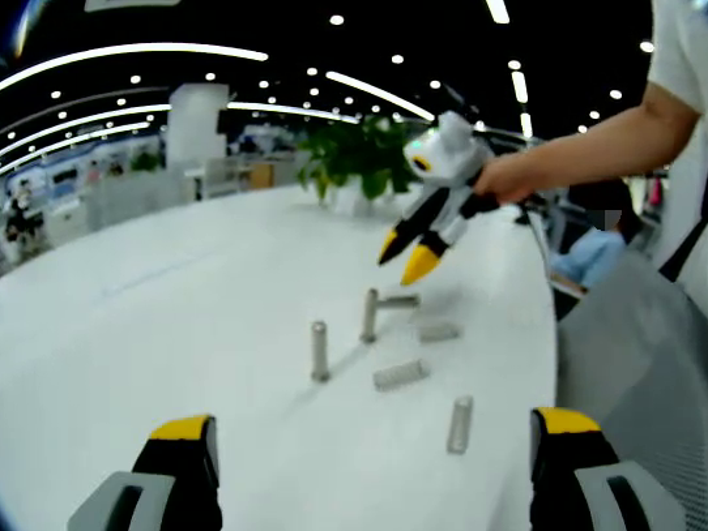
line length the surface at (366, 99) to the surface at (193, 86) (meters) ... 3.77
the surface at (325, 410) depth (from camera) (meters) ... 0.20
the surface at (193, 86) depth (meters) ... 3.98
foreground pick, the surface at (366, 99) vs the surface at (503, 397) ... surface at (503, 397)
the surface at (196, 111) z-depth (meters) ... 4.19
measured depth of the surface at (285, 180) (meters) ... 4.25
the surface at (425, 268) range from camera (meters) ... 0.27
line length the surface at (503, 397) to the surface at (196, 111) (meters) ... 6.04
